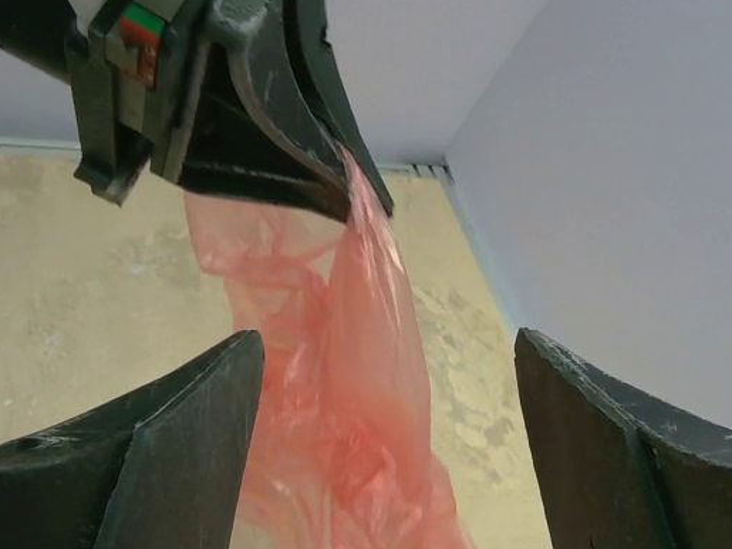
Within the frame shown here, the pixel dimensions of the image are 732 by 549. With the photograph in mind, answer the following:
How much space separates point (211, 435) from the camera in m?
0.109

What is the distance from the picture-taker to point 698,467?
5.9 cm

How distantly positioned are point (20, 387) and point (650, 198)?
0.646 metres

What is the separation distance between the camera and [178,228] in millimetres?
647

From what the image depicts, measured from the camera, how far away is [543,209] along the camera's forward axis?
2.407 feet

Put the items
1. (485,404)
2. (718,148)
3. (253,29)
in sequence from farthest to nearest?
(485,404) > (718,148) > (253,29)

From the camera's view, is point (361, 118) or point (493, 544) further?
point (361, 118)

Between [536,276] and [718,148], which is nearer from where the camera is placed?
[718,148]

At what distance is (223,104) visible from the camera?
6.76 inches

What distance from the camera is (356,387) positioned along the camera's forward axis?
0.736 feet

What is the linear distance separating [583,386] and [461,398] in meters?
0.577

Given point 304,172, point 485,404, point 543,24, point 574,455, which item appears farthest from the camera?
point 543,24

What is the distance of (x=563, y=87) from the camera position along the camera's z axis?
2.295 ft

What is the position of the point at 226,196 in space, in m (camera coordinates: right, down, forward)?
(-0.052, -0.029, 0.210)

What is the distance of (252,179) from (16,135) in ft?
1.996

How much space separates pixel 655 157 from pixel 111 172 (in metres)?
0.578

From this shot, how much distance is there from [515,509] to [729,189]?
39.7cm

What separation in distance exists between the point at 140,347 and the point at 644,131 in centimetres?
57.8

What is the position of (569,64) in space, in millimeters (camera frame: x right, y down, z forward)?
(257, -265, 691)

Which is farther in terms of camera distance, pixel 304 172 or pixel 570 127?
pixel 570 127

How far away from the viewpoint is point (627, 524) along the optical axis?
0.253 feet

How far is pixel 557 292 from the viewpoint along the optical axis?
71.5 centimetres

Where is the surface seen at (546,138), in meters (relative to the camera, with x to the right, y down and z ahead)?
(0.239, -0.180, 0.728)
